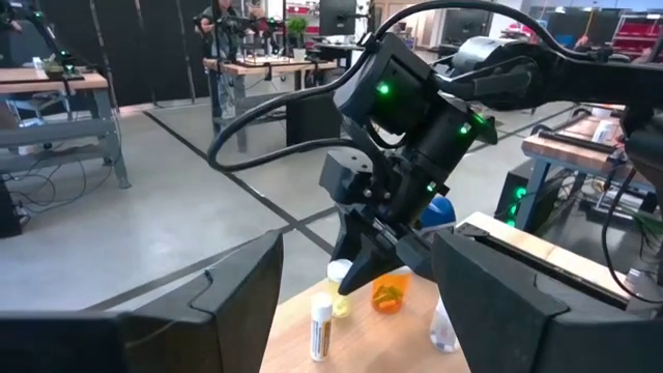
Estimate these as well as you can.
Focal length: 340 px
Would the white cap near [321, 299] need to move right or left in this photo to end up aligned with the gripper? right
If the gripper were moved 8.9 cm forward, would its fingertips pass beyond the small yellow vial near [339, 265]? no
